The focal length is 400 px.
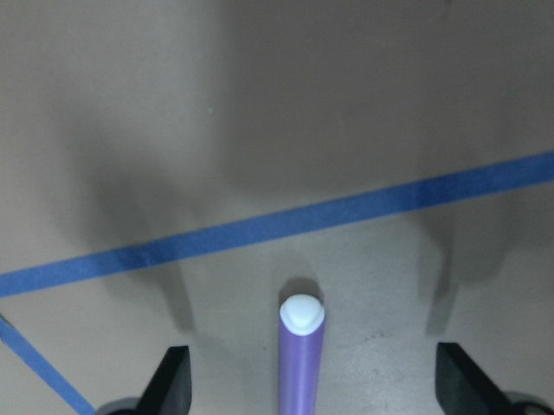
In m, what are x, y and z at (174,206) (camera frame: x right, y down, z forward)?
(-0.031, -0.001, 0.120)

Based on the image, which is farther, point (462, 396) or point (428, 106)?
point (462, 396)

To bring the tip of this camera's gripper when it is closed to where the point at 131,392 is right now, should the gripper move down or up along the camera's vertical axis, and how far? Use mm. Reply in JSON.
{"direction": "down", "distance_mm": 23}

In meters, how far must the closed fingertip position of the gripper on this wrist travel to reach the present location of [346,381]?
0.02

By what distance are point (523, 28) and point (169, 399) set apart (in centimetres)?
13.3

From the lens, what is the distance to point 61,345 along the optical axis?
0.16m

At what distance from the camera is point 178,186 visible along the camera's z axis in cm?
11.6

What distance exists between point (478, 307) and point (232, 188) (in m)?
0.10

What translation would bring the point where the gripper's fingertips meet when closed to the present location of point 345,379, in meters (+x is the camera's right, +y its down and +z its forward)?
(0.015, 0.014, 0.007)

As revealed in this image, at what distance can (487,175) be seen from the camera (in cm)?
11.2

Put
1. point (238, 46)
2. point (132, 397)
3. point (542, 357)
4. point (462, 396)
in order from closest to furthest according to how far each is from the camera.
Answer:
point (238, 46)
point (462, 396)
point (542, 357)
point (132, 397)

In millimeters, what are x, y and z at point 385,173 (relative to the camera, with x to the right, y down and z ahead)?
(30, -10, 112)

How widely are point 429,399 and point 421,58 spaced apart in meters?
0.15

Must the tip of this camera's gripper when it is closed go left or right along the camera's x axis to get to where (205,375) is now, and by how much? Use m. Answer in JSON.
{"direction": "left", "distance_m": 0.043}

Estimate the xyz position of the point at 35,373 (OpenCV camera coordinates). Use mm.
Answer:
(-104, 70, 170)

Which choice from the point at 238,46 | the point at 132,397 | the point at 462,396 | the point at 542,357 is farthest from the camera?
the point at 132,397

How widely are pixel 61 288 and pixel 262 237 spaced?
2.97 inches

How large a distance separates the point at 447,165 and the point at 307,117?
4.1 centimetres

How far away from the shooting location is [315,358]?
14.2cm

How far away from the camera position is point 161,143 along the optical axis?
0.11 meters

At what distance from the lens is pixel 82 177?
11.5 cm

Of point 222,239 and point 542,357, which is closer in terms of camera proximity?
point 222,239

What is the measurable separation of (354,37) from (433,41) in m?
0.02

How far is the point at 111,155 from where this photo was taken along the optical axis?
0.364 feet

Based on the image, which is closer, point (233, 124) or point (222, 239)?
point (233, 124)

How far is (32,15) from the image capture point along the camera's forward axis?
91 mm

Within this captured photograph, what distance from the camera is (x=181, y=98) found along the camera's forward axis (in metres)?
0.10
